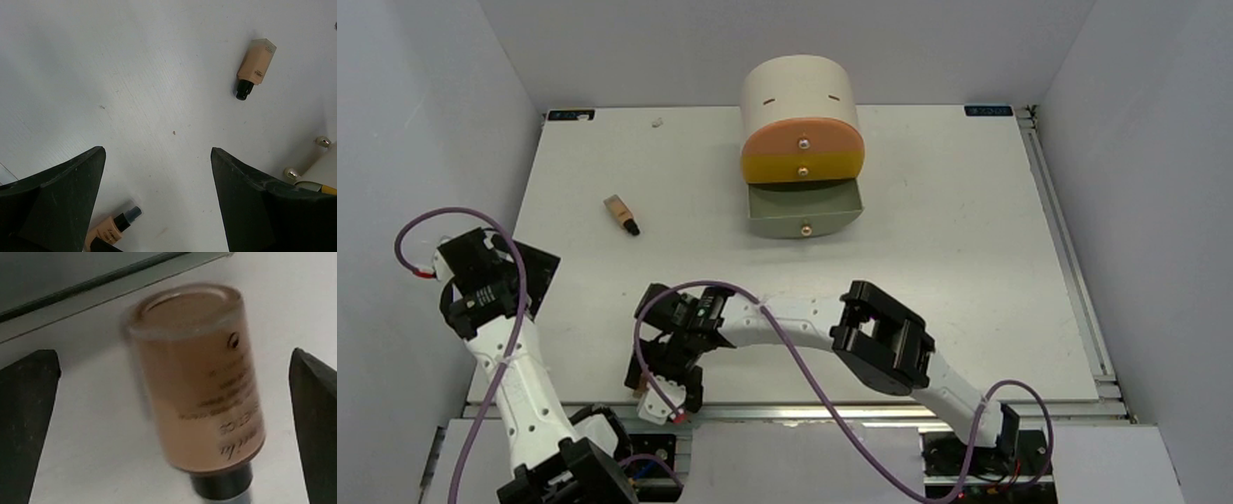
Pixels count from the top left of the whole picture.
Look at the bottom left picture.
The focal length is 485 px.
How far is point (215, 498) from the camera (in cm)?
16.8
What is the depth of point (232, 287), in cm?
17.9
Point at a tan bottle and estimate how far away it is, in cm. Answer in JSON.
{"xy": [198, 400], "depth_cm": 14.3}
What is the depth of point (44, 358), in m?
0.141
